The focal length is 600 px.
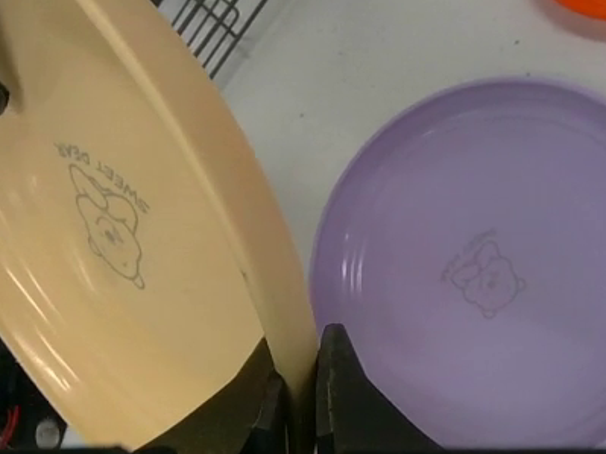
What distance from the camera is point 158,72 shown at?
3.87 inches

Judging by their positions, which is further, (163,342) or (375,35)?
(375,35)

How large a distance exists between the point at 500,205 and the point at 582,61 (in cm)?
8.7

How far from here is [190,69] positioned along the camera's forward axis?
0.347 feet

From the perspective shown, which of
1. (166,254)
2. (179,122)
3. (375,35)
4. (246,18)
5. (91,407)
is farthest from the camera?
(246,18)

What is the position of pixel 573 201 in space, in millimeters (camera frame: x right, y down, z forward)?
(137, -13, 297)

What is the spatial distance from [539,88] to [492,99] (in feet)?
0.082

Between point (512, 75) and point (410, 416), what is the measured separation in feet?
0.654

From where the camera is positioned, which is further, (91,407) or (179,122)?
(91,407)

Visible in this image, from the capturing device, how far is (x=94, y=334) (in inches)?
8.70

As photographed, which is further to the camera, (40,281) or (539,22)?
(539,22)

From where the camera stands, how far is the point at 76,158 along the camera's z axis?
184 millimetres

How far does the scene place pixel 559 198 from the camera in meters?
0.302

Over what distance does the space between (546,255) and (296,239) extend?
0.531 ft

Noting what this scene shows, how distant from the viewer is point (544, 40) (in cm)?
33.0

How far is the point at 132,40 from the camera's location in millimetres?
98

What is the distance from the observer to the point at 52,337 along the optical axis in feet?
0.752

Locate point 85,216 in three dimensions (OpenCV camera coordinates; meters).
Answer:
(-0.070, -0.003, 0.199)

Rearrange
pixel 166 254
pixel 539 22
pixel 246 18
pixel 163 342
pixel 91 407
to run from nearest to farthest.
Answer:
pixel 166 254 → pixel 163 342 → pixel 91 407 → pixel 539 22 → pixel 246 18

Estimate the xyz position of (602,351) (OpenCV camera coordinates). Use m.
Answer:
(0.143, 0.059, 0.276)

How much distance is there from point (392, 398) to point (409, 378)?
0.015 m

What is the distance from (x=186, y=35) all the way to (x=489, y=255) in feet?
1.054

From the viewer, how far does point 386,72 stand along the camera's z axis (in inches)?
15.20
